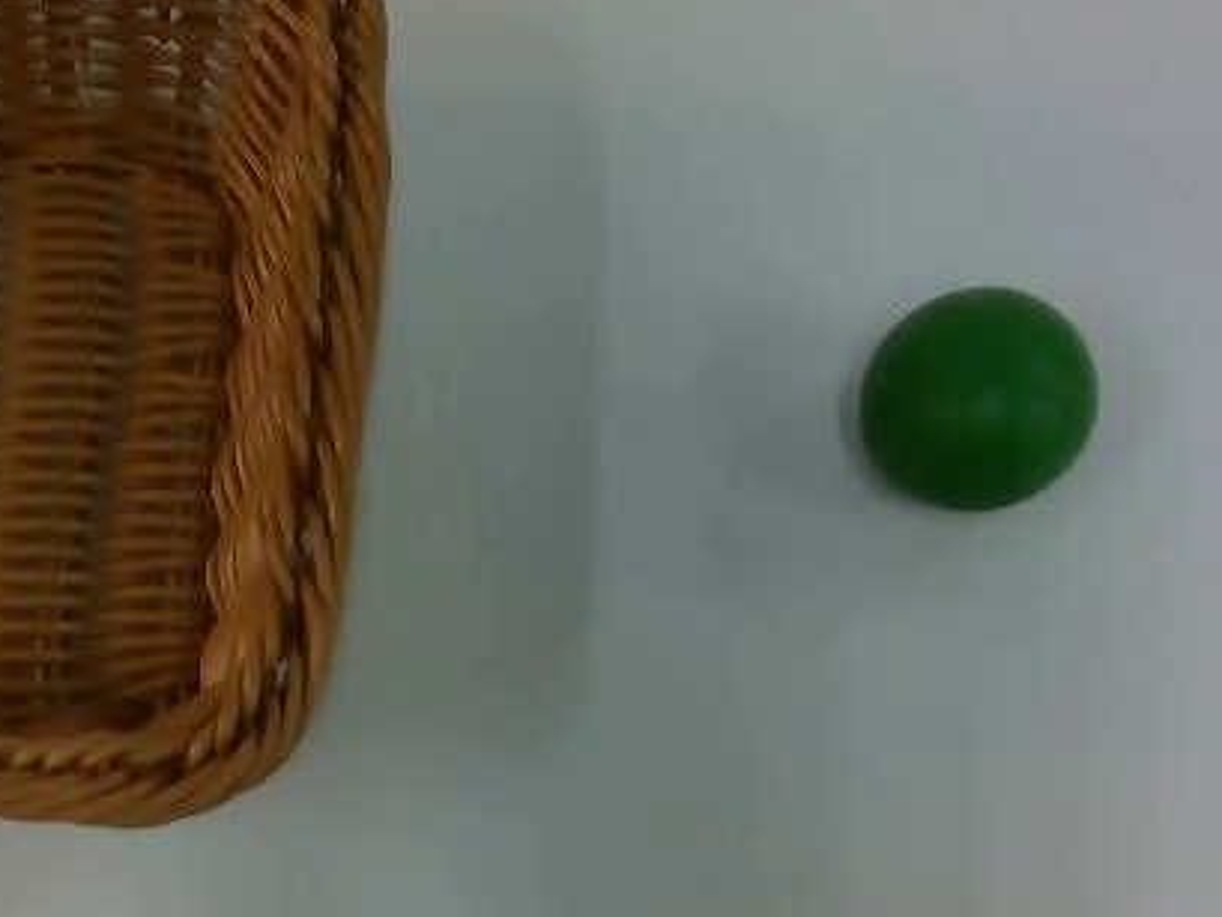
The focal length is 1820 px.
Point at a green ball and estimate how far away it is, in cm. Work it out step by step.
Location: (981, 395)
Edge pixels: (977, 288), (977, 512)
Apparent size = 512 - 288 = 224 px
True size ≈ 4.3 cm
Depth = focal length * true size / apparent size = 1820 * 4.3 / 224 = 34.9 cm
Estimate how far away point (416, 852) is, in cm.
36.0
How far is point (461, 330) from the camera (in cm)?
39.5
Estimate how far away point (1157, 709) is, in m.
0.361
